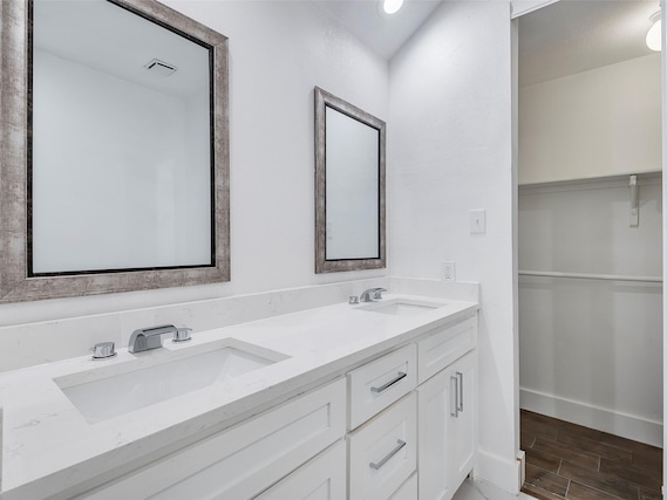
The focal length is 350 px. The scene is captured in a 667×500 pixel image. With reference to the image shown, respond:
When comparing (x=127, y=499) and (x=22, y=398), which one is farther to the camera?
(x=22, y=398)

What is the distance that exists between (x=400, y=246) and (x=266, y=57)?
1.16m

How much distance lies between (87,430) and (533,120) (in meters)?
2.64

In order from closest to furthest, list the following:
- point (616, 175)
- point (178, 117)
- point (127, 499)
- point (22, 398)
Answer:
point (127, 499), point (22, 398), point (178, 117), point (616, 175)

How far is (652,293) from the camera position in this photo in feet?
6.32

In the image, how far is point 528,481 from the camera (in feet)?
5.41

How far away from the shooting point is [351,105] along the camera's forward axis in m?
1.79

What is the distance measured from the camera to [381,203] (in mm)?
2007

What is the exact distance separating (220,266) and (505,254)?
1248 mm

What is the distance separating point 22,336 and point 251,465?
63 cm

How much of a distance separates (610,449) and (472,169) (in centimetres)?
170

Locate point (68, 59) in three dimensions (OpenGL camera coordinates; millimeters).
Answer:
(-686, 496, -945)

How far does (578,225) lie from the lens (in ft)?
7.13

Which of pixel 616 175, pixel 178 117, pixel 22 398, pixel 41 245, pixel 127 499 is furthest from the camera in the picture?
pixel 616 175

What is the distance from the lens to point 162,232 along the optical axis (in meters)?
1.11

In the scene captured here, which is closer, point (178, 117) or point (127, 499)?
point (127, 499)

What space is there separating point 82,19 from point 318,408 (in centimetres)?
118

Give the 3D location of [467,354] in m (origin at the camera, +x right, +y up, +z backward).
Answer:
(0.61, -0.47, -1.58)

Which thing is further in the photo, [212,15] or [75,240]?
[212,15]

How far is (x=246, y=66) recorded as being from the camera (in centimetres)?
134

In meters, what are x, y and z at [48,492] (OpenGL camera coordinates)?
(-0.37, -0.31, -0.47)

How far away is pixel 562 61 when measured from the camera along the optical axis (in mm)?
1979

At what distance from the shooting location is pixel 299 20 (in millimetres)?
1552
